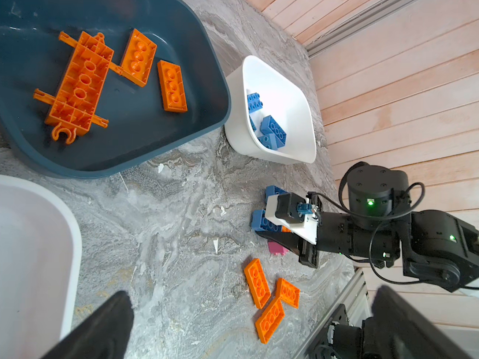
Operator: Tool tip moves 30 centimeters along its heading. Still short of the stray blue brick seen at (x=270, y=127) afterwards?
Robot: yes
Operator: how far from the orange brick seen at (x=257, y=283) are the gripper tips right now
Reply in plain English.
Robot: The gap from the gripper tips to the orange brick seen at (x=257, y=283) is around 33.5 centimeters.
Operator: What lateral correction lines the TCP up with the stray blue brick seen at (x=270, y=127)? Reply in plain English.
Robot: Centering the tool tip on the stray blue brick seen at (x=270, y=127) calls for a sideways translation of 4.4 centimeters right.
